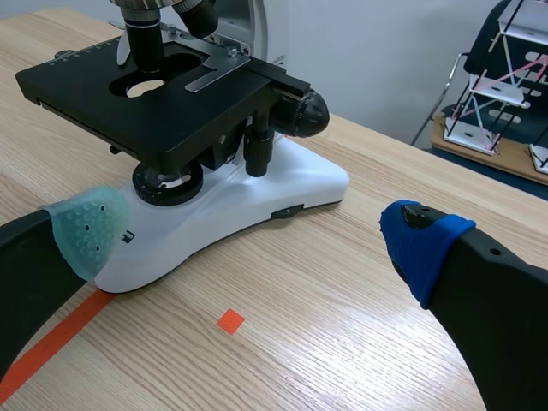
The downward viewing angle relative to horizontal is 47 deg.
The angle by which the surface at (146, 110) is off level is 3 deg.
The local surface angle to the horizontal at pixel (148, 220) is 34 deg.
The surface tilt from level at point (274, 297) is 0 deg.
